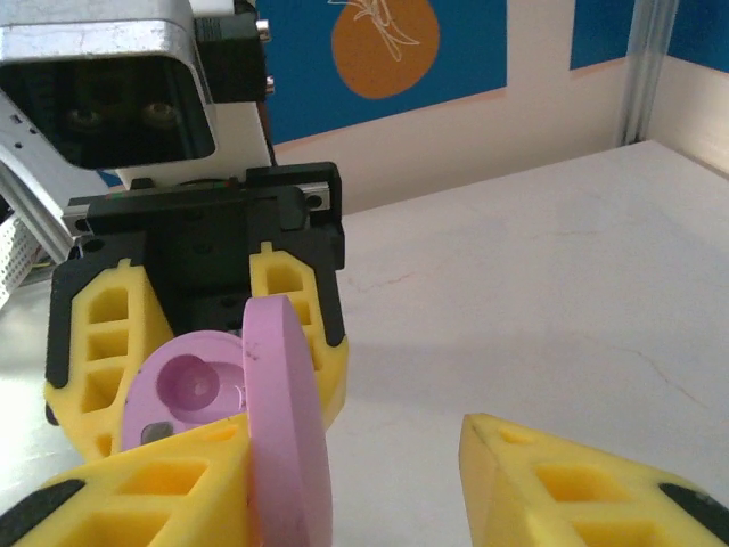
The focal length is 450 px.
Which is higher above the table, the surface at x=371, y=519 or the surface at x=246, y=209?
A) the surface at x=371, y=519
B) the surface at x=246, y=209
B
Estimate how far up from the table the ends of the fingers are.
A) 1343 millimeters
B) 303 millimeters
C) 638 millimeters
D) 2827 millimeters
B
